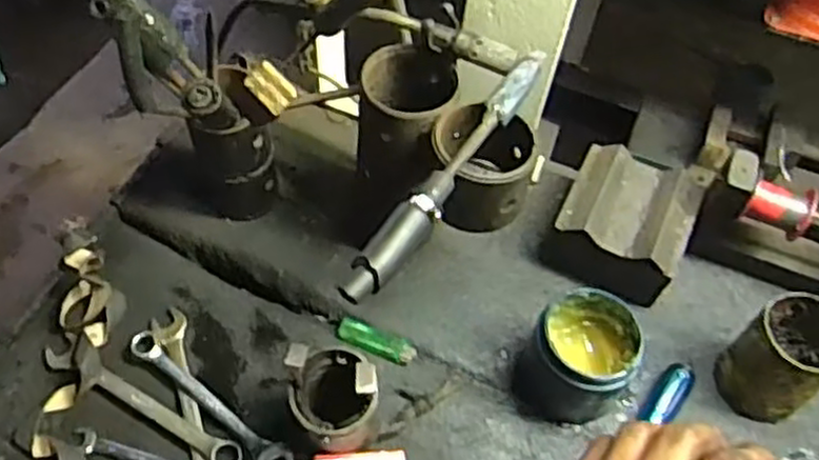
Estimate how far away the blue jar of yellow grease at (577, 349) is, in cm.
71.1
